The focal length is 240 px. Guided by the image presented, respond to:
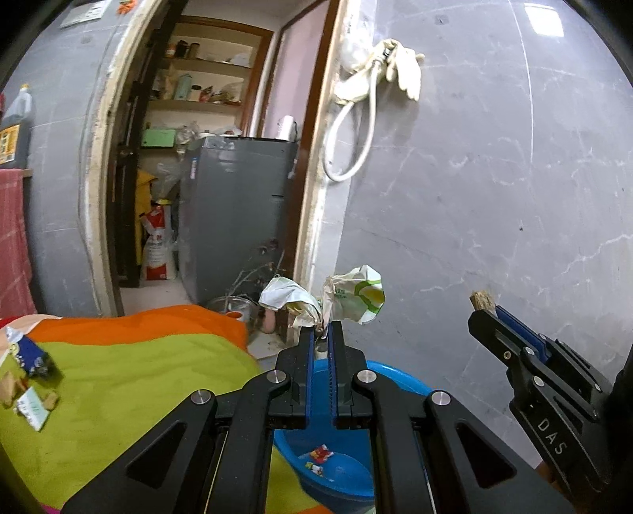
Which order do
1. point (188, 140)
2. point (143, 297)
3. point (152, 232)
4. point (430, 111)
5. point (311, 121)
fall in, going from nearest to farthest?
point (430, 111)
point (311, 121)
point (143, 297)
point (152, 232)
point (188, 140)

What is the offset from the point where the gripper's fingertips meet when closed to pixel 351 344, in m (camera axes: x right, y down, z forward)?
(0.127, 0.263, 0.767)

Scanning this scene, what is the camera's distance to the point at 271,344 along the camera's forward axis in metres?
1.014

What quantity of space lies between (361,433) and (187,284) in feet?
3.722

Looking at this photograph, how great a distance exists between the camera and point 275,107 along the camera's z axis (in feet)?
4.509

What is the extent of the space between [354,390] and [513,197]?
0.578 metres

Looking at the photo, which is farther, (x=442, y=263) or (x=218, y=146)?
(x=218, y=146)

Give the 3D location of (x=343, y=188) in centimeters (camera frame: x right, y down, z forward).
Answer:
(9.2, -28.2, 83.7)

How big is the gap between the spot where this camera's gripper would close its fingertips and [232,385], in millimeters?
129

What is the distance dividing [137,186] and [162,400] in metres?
1.444

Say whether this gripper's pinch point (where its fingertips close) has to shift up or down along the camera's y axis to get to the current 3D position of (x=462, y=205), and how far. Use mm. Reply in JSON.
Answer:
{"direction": "up", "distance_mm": 188}

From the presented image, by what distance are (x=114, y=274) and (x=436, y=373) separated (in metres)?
1.034

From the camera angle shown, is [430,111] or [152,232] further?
[152,232]

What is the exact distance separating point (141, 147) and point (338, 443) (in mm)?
1860

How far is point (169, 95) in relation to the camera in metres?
1.202

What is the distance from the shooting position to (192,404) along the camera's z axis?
0.194 ft

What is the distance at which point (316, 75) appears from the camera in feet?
2.341

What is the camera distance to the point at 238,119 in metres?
1.627

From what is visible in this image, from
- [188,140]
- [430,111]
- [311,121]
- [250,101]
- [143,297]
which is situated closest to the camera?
[430,111]

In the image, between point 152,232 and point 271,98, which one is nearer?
point 152,232

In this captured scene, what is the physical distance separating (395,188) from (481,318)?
0.640 meters

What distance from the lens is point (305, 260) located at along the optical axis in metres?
0.892

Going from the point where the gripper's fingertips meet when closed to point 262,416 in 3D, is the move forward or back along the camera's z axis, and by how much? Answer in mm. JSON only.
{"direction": "back", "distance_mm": 73}

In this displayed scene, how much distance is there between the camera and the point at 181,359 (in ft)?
0.678

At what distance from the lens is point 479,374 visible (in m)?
0.481

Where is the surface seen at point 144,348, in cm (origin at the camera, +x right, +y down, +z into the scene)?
(-19.4, 9.1, 20.9)

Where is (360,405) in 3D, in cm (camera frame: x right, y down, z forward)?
(1.3, 4.3, 6.6)
